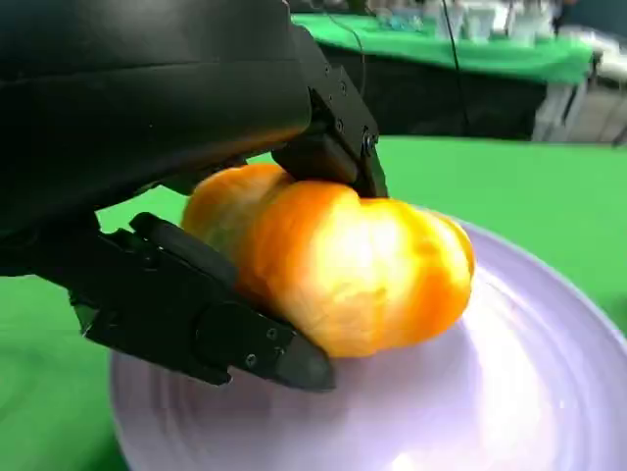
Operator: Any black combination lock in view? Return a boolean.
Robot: false
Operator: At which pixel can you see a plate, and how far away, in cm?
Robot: (518, 402), 14.8 cm
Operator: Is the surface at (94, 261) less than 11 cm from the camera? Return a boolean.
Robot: true
